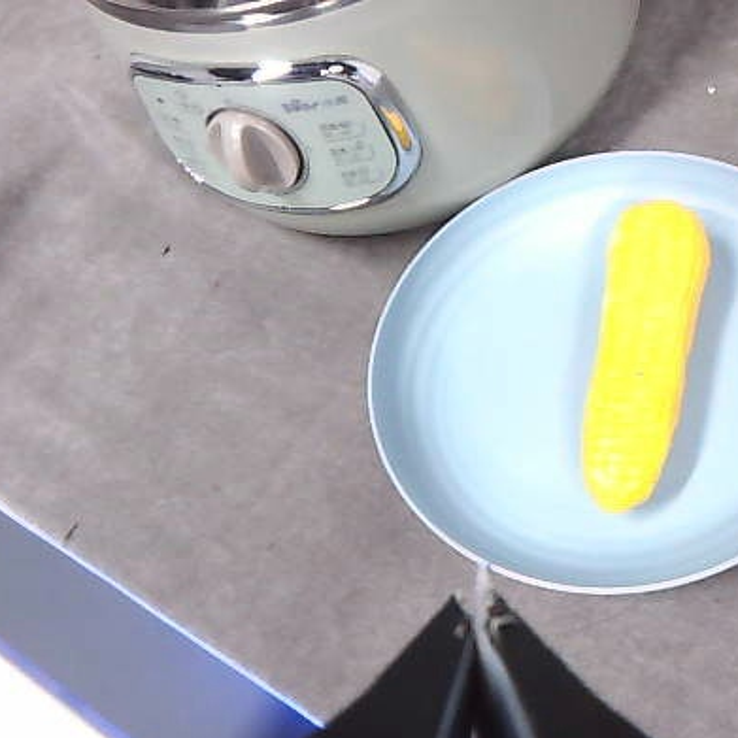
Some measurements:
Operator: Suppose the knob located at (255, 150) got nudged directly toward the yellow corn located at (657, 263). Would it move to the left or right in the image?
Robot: right
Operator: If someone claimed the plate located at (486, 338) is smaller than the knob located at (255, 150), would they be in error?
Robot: yes
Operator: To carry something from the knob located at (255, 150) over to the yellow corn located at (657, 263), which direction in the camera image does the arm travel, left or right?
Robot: right
